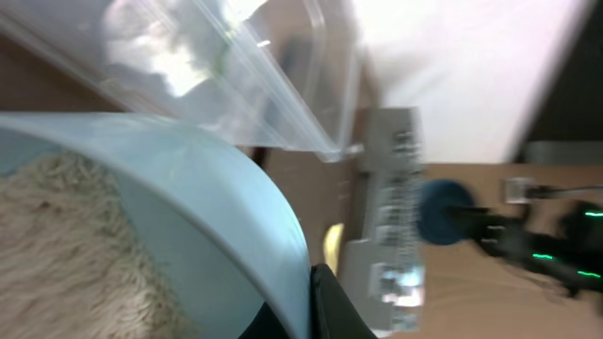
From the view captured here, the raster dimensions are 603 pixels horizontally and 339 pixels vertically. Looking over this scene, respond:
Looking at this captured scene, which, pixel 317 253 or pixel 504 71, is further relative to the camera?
pixel 504 71

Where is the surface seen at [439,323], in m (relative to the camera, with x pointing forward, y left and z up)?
(0.997, -0.448, -0.504)

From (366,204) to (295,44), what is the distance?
359 millimetres

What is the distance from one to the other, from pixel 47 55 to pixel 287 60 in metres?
0.245

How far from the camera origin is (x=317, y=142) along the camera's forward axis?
0.189 meters

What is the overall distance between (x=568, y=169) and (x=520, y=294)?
0.435 meters

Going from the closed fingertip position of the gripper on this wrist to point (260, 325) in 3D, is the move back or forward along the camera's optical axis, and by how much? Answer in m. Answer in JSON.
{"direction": "back", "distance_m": 0.037}

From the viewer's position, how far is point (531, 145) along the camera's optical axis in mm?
942

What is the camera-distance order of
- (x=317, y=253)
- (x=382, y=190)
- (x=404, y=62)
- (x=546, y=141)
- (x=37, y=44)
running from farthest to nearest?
1. (x=546, y=141)
2. (x=404, y=62)
3. (x=382, y=190)
4. (x=317, y=253)
5. (x=37, y=44)

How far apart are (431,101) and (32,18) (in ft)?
2.638

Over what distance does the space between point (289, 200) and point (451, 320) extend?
916 mm

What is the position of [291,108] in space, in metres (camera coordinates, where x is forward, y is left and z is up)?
(0.156, 0.006, 0.031)

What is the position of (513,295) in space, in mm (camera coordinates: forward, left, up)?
(956, -662, -395)

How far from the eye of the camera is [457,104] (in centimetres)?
78.3

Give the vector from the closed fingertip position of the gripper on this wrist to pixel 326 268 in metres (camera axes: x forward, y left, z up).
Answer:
(-0.008, -0.008, 0.005)

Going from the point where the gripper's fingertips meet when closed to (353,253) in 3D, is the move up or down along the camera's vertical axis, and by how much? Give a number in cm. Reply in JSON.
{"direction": "down", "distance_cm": 12.5}

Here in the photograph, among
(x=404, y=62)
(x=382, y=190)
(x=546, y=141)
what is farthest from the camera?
(x=546, y=141)

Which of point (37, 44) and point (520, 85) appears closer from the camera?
point (37, 44)

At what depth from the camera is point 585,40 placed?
55.2 centimetres

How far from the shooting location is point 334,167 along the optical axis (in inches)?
19.91

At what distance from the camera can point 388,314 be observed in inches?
20.59

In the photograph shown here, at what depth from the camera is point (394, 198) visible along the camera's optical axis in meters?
0.602

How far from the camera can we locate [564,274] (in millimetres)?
434

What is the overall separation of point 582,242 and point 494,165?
2.341 feet

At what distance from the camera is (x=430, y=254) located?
1088 mm

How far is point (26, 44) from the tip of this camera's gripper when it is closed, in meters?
0.156

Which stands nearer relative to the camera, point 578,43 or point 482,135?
point 578,43
